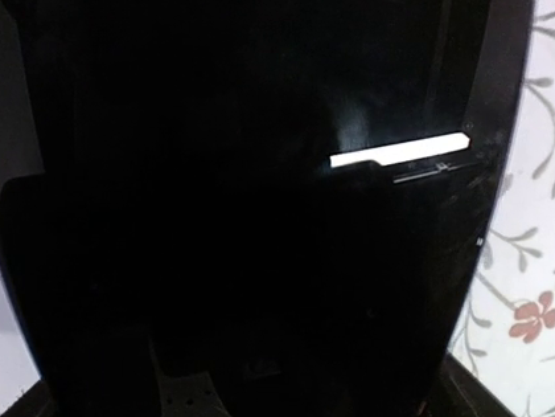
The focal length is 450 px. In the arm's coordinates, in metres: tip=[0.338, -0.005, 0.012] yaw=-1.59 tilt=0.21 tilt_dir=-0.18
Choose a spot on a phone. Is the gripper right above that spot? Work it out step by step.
Phone: at (233, 163)
Spot straight below the gripper: (254, 355)
Error right in the picture ≈ -0.004 m
Error up in the picture ≈ 0.047 m
Picture right, in the arm's axes = (cos(yaw), sin(yaw)) = (cos(-1.59), sin(-1.59)) = (-0.019, -1.000)
Picture up, in the arm's axes = (-sin(yaw), cos(yaw)) = (1.000, -0.019)
Move = error right × picture right + error up × picture up = -0.004 × (-0.019, -1.000) + 0.047 × (1.000, -0.019) = (0.047, 0.003) m
New position = tip + move = (0.338, -0.005) + (0.047, 0.003) = (0.385, -0.002) m
Length of the move = √(0.047² + 0.003²) = 0.047 m
Lined up (within 0.02 m)? 0.047 ≥ 0.02, so no
